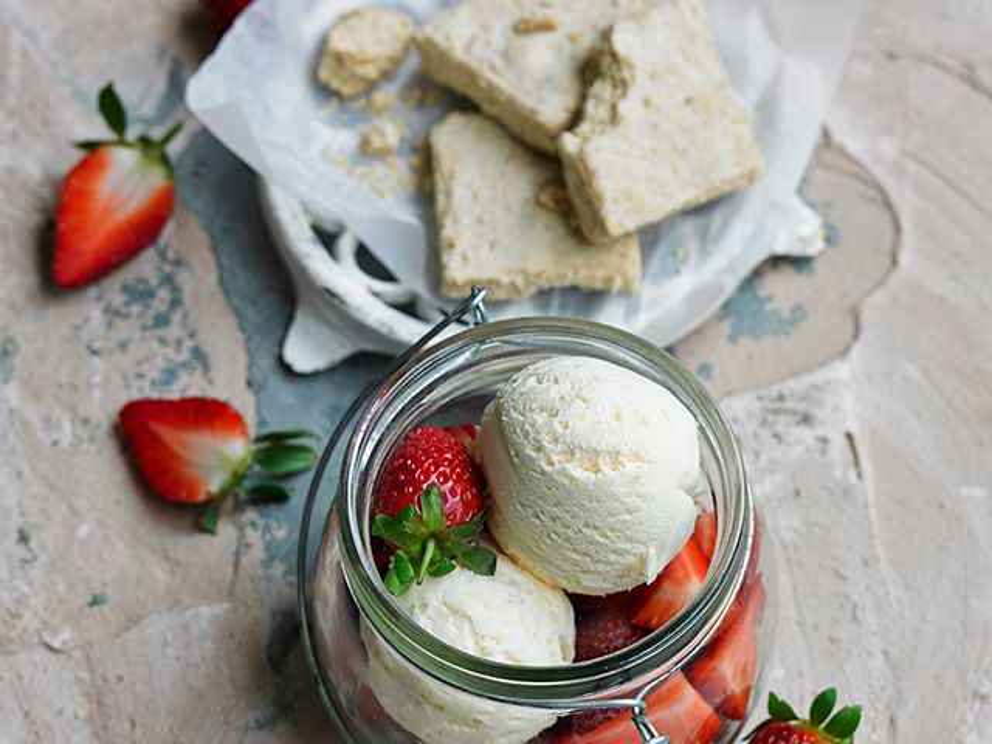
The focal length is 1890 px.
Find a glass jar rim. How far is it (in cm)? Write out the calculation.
Location: (561, 675)
Endpoints: (341, 547), (750, 535)
Span in pixels = √((750 - 341)² + (547 - 535)²) = 409 px
Real span ≈ 8.2 cm
Distance = focal length × real span / span in pixels = 1890 × 8.2 / 409 = 37.9 cm
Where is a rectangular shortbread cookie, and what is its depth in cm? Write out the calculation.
Location: (512, 219)
Endpoints: (431, 148), (631, 292)
Span in pixels = √((631 - 431)² + (292 - 148)²) = 246 px
Real span ≈ 6.5 cm
Distance = focal length × real span / span in pixels = 1890 × 6.5 / 246 = 49.9 cm
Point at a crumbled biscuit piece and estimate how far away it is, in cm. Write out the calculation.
Location: (365, 48)
Endpoints: (324, 84), (403, 13)
Span in pixels = √((403 - 324)² + (84 - 13)²) = 106 px
Real span ≈ 2.9 cm
Distance = focal length × real span / span in pixels = 1890 × 2.9 / 106 = 51.7 cm
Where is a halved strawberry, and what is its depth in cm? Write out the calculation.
Location: (112, 200)
Endpoints: (76, 285), (141, 135)
Span in pixels = √((141 - 76)² + (285 - 135)²) = 163 px
Real span ≈ 4.4 cm
Distance = focal length × real span / span in pixels = 1890 × 4.4 / 163 = 51.0 cm
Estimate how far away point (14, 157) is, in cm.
51.5
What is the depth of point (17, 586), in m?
0.470
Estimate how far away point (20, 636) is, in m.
0.465
